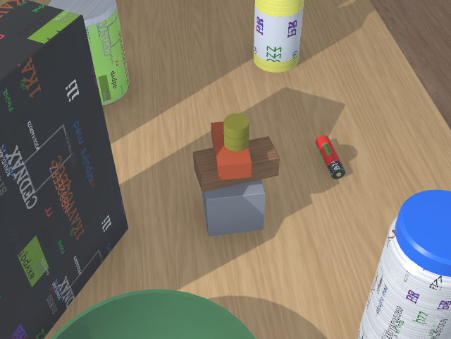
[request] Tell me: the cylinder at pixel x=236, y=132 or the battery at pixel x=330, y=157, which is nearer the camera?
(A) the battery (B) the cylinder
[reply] (B) the cylinder
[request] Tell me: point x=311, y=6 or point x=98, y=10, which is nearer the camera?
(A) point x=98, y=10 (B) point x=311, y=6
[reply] (A) point x=98, y=10
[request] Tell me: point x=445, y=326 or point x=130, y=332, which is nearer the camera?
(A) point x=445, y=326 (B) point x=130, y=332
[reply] (A) point x=445, y=326
